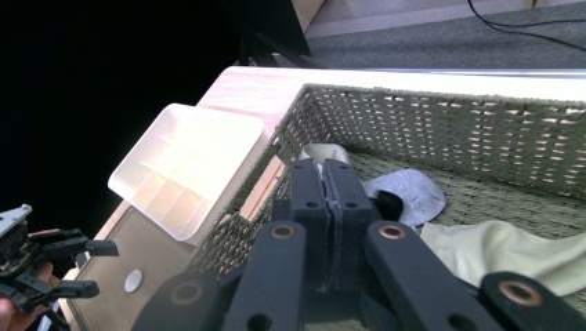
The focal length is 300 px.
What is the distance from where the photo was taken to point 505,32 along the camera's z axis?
46.77 inches

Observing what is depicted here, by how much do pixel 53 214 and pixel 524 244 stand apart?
1.483 m

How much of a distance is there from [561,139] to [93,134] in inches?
56.59

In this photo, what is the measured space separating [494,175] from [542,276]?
105 mm

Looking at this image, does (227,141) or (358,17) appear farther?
(358,17)

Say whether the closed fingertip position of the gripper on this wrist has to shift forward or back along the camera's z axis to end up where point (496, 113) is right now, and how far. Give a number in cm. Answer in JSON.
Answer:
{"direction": "forward", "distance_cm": 13.1}

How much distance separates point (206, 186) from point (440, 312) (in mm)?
475

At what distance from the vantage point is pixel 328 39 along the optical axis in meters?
1.749

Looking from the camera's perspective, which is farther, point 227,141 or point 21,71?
point 21,71

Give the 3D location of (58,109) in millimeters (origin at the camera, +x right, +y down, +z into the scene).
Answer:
(-882, -207, 1123)

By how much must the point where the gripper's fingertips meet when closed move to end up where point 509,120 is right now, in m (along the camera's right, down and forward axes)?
(0.168, -0.042, 0.130)

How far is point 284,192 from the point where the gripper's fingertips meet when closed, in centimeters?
25.8

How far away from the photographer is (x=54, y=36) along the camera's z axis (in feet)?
3.508

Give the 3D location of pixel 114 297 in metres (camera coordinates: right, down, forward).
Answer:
(-0.291, 0.218, 0.486)

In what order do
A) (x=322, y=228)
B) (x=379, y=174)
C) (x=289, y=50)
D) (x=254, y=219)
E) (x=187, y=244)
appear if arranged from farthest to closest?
(x=289, y=50), (x=187, y=244), (x=379, y=174), (x=254, y=219), (x=322, y=228)

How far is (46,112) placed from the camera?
1.097 meters

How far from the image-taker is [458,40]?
50.49 inches

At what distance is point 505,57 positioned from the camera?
3.716 feet

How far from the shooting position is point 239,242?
33.7 centimetres

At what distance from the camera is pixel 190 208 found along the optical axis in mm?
468

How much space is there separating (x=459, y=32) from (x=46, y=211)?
6.104 ft

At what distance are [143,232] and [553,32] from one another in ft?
4.846

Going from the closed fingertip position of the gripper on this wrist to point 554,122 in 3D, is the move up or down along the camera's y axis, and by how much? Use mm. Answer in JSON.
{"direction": "up", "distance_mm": 38}

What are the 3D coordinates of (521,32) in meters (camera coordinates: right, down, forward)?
(0.887, -0.512, 1.152)

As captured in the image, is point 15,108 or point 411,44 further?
point 411,44

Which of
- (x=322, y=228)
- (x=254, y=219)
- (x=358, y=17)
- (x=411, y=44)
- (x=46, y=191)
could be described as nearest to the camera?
(x=322, y=228)

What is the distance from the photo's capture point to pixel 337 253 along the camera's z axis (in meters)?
0.081
